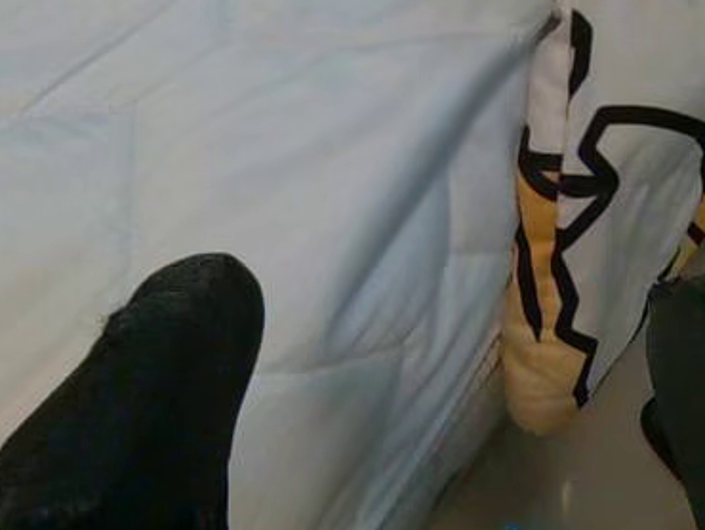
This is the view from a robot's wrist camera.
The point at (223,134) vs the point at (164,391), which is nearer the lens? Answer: The point at (164,391)
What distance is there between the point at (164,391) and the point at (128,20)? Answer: 20.5 cm
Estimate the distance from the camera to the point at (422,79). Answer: 23.9 cm
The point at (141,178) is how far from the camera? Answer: 23.0 cm
